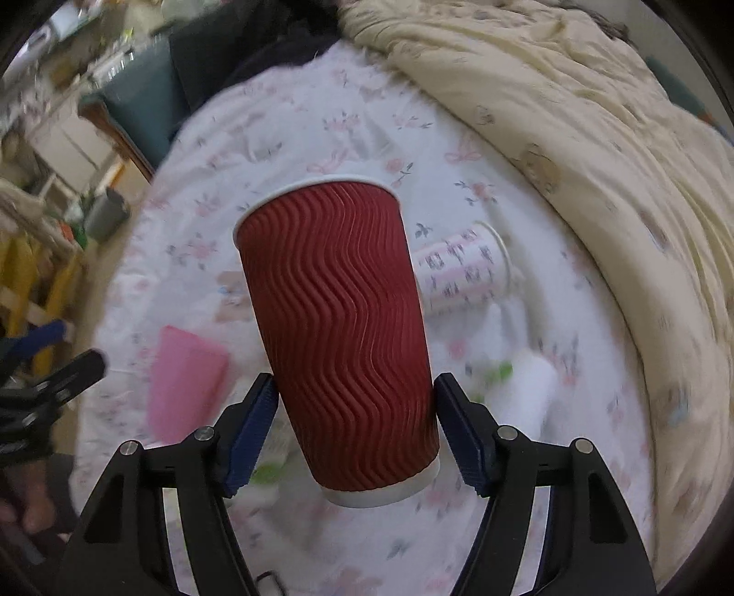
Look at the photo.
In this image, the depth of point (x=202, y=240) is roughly 28.5 centimeters.
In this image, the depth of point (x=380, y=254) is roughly 9.7 centimeters.
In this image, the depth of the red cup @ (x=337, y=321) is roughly 9.0 centimeters.
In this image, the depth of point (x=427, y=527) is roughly 17.5 centimeters.
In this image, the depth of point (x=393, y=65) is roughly 38.5 centimeters.
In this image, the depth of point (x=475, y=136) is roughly 29.9 centimeters.
